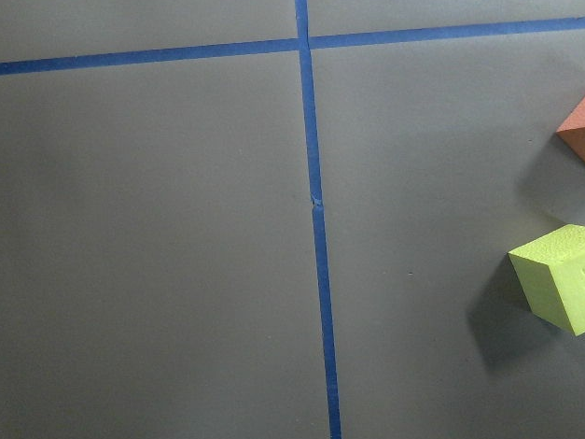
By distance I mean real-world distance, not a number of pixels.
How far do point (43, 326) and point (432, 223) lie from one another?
350 mm

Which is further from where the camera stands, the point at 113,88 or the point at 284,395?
the point at 284,395

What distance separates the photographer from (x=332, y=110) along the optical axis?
36.8cm

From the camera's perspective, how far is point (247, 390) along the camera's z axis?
38.5cm

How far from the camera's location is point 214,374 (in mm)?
383

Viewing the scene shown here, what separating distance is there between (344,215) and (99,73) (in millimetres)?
237

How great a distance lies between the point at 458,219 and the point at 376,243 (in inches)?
2.93

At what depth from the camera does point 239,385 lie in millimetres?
385

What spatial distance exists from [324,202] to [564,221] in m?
0.21

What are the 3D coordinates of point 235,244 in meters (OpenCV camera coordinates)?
(-0.049, 0.021, 0.375)

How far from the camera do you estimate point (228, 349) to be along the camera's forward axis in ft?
1.25

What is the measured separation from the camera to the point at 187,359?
0.38 m

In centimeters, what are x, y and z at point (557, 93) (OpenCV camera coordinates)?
(22.8, -10.8, 37.1)

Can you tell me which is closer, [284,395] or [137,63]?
[137,63]

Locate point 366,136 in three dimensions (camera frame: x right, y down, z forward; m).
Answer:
(0.063, -0.070, 0.370)

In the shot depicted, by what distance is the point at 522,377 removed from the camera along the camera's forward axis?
1.280 feet

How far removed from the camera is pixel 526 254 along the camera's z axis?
0.36 m

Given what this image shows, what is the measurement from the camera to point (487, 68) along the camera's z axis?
0.37 metres

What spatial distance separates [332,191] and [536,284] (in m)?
0.18

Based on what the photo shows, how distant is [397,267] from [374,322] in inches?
2.09
